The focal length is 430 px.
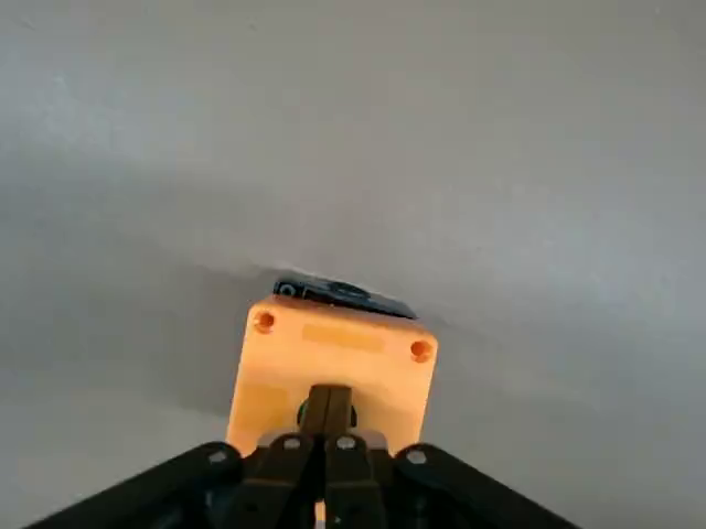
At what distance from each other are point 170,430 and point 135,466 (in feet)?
0.093

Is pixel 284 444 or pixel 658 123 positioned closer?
pixel 284 444

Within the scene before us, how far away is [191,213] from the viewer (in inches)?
8.66

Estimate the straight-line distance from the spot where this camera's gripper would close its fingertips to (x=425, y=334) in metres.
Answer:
0.044

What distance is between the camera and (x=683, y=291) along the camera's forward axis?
0.777ft

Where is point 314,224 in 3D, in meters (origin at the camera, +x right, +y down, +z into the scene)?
(-0.021, -0.024, 0.224)

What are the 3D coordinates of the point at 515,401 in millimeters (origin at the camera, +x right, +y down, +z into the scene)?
(90, 73, 238)

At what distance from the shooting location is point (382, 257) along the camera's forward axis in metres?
0.227

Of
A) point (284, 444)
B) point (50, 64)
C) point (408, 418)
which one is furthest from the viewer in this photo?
point (50, 64)

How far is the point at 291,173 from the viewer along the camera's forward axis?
221 mm

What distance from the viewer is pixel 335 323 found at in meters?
0.153

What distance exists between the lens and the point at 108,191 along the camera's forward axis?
21.7 cm

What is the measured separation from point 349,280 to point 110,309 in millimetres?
126

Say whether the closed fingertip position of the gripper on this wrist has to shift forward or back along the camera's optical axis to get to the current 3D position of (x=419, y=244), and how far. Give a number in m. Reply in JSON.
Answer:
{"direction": "forward", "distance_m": 0.071}

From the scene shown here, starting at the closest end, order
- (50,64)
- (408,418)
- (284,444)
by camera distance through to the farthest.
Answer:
(284,444), (408,418), (50,64)

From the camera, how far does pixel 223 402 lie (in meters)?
0.230

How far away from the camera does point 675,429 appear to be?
0.244 m

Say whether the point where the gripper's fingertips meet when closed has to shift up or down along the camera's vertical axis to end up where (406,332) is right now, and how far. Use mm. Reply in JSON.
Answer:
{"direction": "up", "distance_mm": 28}

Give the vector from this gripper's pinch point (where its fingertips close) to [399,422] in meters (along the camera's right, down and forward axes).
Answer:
(0.025, 0.006, 0.002)

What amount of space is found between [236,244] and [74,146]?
94mm

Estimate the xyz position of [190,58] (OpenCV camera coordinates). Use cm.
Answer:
(-8.3, -10.6, 21.3)

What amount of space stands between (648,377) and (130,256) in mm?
291

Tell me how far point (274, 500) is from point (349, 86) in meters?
0.195

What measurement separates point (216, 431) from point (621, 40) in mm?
299

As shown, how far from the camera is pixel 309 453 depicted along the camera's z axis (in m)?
0.107

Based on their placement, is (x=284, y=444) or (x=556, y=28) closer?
(x=284, y=444)

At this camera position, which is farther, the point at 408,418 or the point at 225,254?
the point at 225,254
